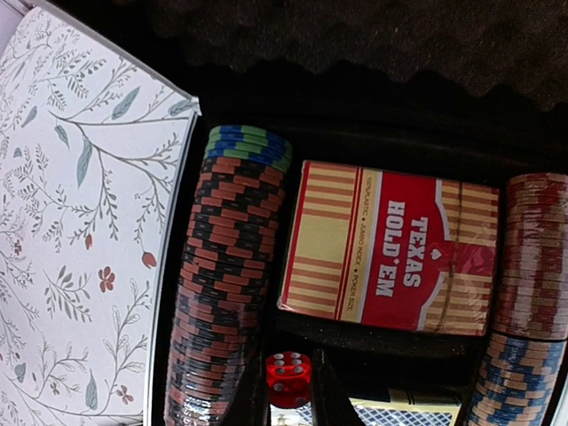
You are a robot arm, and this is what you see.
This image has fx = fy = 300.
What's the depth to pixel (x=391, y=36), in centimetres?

Roughly 8.3 centimetres.

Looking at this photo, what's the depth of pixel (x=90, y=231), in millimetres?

Roughly 180 millimetres.

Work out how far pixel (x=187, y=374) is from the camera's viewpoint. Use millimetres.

Roughly 106 millimetres.

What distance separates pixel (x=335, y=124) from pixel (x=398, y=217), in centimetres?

Roughly 4.6 centimetres.

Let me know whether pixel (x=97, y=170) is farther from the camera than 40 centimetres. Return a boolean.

False

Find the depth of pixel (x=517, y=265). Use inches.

Roughly 3.9 inches.

